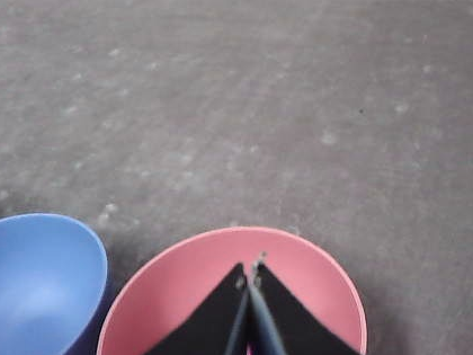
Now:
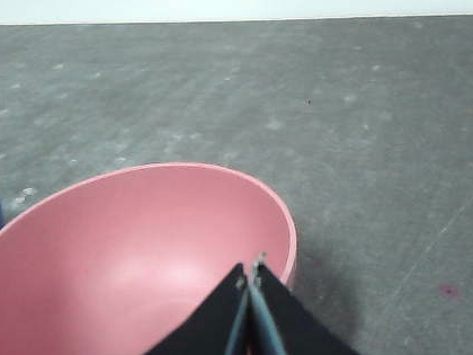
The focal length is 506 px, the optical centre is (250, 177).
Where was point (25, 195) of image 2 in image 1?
[108, 212]
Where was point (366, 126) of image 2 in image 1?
[418, 145]
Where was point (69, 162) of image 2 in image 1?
[141, 175]
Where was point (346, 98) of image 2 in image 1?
[398, 108]
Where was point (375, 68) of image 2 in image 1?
[427, 69]
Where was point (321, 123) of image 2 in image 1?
[374, 139]
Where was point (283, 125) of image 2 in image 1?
[337, 140]
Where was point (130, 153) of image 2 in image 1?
[196, 168]
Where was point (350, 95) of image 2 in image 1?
[402, 104]
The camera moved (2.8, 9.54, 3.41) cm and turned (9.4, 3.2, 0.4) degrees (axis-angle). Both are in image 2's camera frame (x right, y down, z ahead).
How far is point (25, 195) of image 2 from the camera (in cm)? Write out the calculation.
In image 1: (108, 212)
Lens distortion: small
Corrected for the turn = (108, 212) rotated by (-9.4, -3.2, -0.4) degrees = (73, 300)
Shift in y = 300 − 195 = 105 px
Pixels from centre = 300 − 177 = 123 px
Depth = (focal length × move down − pixels from centre × move ahead) ÷ shift = (506 × 9.54 − 123 × 3.41) ÷ 105 = (4827.24 − 419.43) ÷ 105 = 4407.81 ÷ 105 = 42.0 cm
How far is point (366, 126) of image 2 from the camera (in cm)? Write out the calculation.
In image 1: (418, 145)
Lens distortion: small
Corrected for the turn = (418, 145) rotated by (-9.4, -3.2, -0.4) degrees = (388, 227)
Shift in y = 227 − 126 = 101 px
Pixels from centre = 227 − 177 = 50 px
Depth = (focal length × move down − pixels from centre × move ahead) ÷ shift = (506 × 9.54 − 50 × 3.41) ÷ 101 = (4827.24 − 170.5) ÷ 101 = 4656.74 ÷ 101 = 46.1 cm
